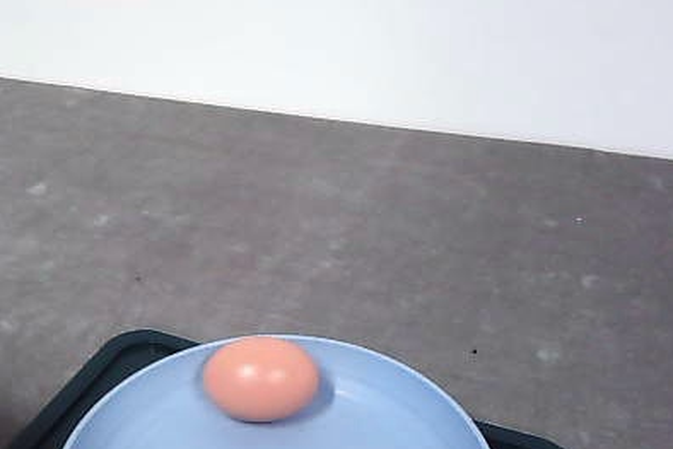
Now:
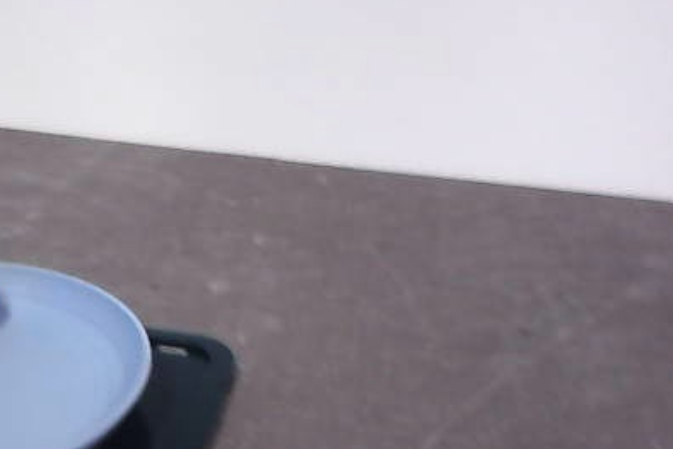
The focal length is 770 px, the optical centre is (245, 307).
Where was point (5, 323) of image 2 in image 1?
[335, 407]
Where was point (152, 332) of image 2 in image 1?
[485, 430]
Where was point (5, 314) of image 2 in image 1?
[334, 397]
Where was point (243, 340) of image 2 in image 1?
[587, 440]
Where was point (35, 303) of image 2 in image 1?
[363, 387]
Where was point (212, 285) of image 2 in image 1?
[541, 353]
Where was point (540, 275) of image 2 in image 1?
out of view
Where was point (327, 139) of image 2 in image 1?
[663, 129]
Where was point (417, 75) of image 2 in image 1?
out of view
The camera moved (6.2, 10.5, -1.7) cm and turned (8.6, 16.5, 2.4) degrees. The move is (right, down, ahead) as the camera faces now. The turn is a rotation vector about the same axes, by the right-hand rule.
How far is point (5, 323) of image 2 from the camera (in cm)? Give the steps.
In image 1: (335, 407)
Lens distortion: small
With the camera's turn undone = (335, 407) rotated by (-8.6, -16.5, -2.4) degrees = (117, 530)
Shift in y = 530 − 323 = 207 px
Pixels from centre = 530 − 307 = 223 px
Depth = (focal length × move down − pixels from centre × move ahead) ÷ shift = (770 × 10.5 − 223 × (-1.7)) ÷ 207 = (8085 − (-379.1)) ÷ 207 = 8464.1 ÷ 207 = 40.9 cm
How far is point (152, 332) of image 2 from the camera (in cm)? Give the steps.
In image 1: (485, 430)
Lens distortion: small
With the camera's turn undone = (485, 430) rotated by (-8.6, -16.5, -2.4) degrees = (267, 539)
Shift in y = 539 − 332 = 207 px
Pixels from centre = 539 − 307 = 232 px
Depth = (focal length × move down − pixels from centre × move ahead) ÷ shift = (770 × 10.5 − 232 × (-1.7)) ÷ 207 = (8085 − (-394.4)) ÷ 207 = 8479.4 ÷ 207 = 41.0 cm
